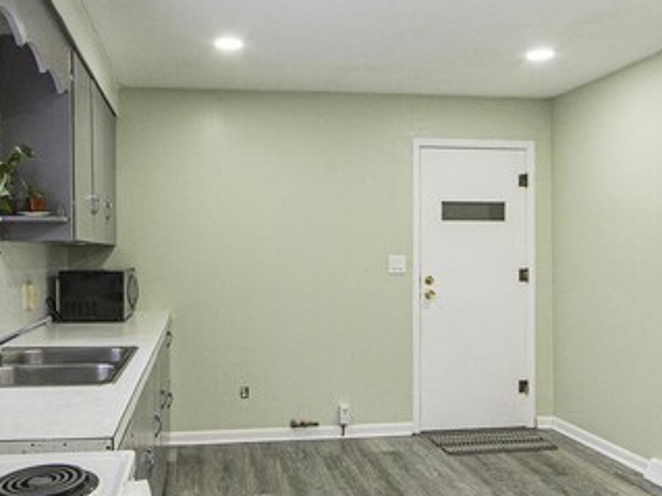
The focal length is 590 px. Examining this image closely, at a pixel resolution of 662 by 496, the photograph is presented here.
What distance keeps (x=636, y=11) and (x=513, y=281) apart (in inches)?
78.8

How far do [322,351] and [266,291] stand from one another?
58cm

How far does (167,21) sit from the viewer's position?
287cm

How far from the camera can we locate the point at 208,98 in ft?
13.2

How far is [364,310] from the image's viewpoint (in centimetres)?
418

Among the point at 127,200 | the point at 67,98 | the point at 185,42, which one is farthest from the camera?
the point at 127,200

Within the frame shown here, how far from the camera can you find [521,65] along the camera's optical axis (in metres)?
3.70

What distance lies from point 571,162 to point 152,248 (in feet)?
9.65

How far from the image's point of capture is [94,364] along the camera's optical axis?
2268mm

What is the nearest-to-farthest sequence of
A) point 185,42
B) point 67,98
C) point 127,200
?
point 67,98
point 185,42
point 127,200

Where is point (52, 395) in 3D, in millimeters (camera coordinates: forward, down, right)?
(1540, 404, -764)

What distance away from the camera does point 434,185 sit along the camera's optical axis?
4.31m

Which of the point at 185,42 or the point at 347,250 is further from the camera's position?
the point at 347,250

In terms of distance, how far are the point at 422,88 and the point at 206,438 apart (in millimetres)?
2789

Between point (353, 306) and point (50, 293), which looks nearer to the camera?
point (50, 293)

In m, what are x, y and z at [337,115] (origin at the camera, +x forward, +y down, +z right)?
(4.19, -0.92, 0.02)

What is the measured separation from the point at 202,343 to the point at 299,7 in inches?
88.1

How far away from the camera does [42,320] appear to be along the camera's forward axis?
3.09 meters

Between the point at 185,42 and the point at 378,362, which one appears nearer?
the point at 185,42

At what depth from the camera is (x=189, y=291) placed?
12.9ft

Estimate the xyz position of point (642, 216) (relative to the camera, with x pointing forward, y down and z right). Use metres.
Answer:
(3.62, -0.17, 1.78)

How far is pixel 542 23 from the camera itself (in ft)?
10.0

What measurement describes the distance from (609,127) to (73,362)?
343 cm
